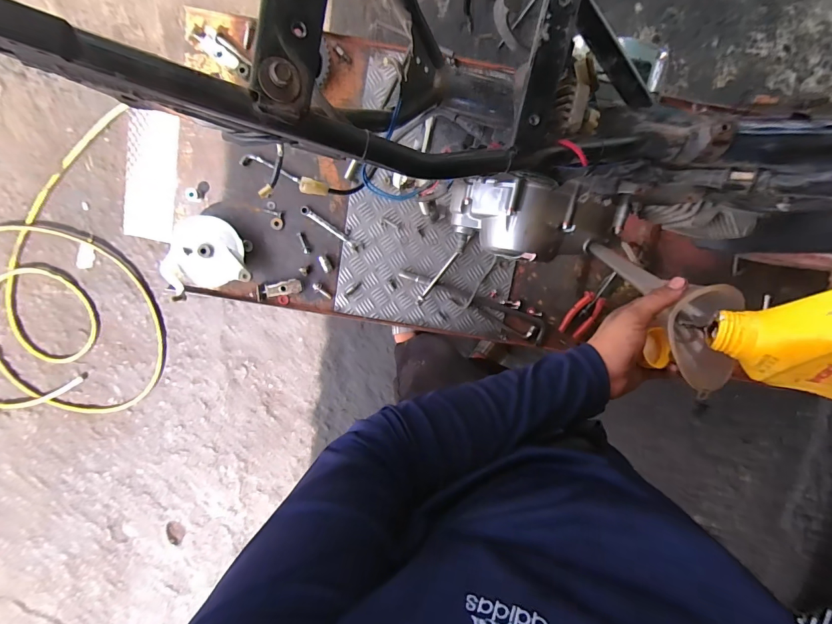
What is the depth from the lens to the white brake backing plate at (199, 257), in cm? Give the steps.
Edges: (159, 269), (244, 246)
Actual size across the view ≈ 19.4 cm
Size in pixels = √((244 - 159)² + (269 - 246)²) = 88 px
Focal length ≈ 370 px
Distance from the camera = focal length · actual size / size in pixels = 370 · 19.4 / 88 = 81.6 cm
